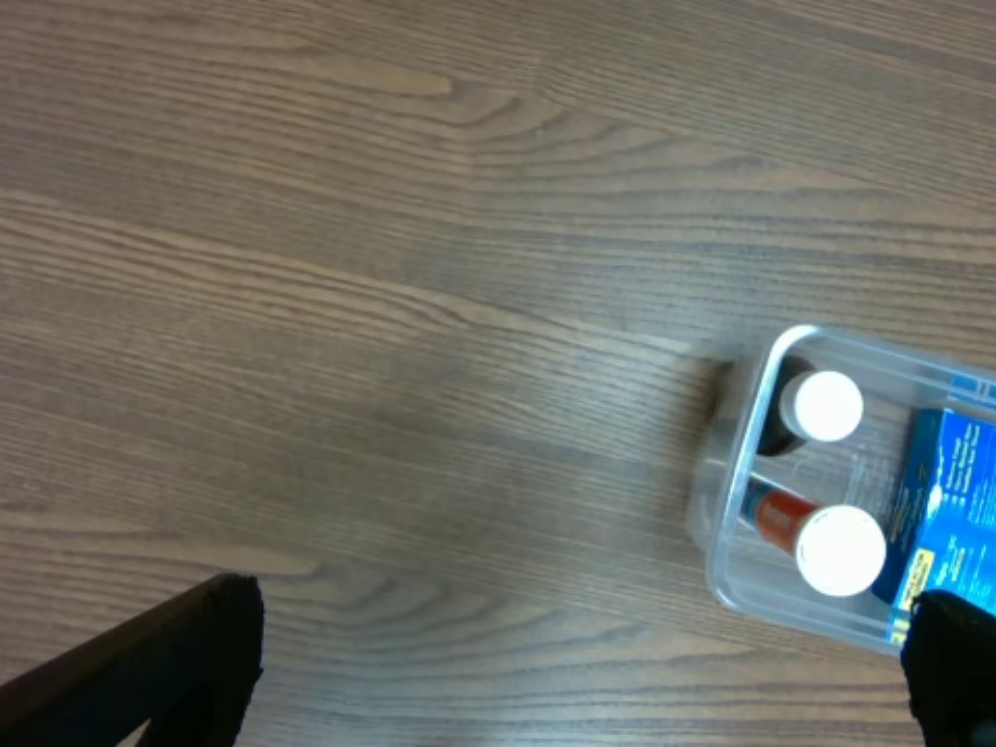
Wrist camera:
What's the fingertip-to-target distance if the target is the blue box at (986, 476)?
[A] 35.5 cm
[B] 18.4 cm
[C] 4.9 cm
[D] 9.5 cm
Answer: [A] 35.5 cm
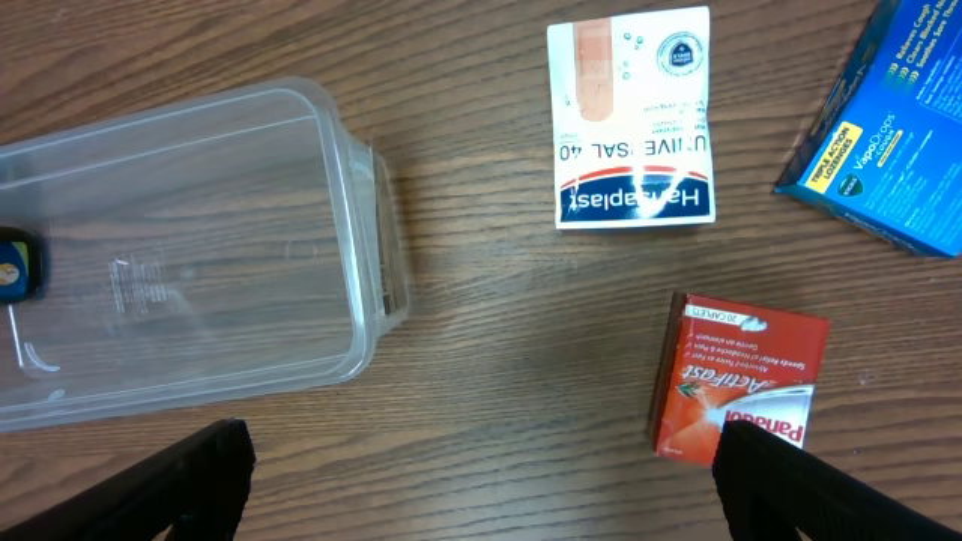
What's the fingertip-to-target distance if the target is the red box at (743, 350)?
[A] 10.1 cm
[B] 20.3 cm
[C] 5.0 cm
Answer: [B] 20.3 cm
